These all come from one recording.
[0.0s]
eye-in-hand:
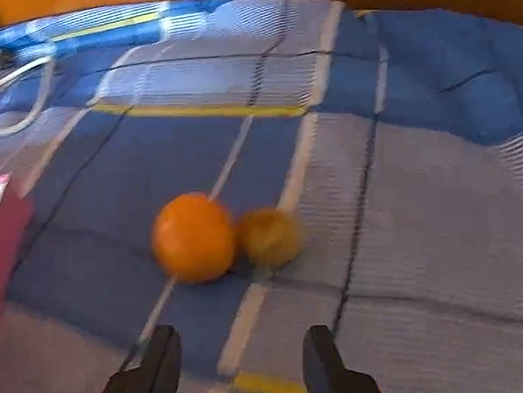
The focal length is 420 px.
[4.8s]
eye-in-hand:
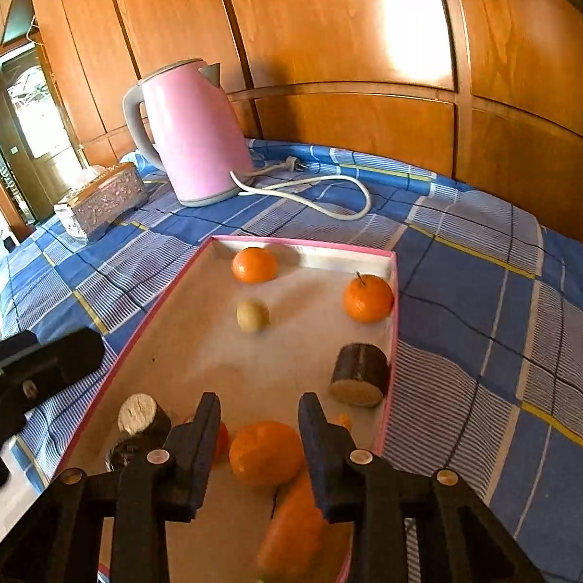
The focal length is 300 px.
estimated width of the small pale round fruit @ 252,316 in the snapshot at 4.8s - 0.027 m
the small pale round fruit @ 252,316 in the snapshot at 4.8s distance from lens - 0.234 m
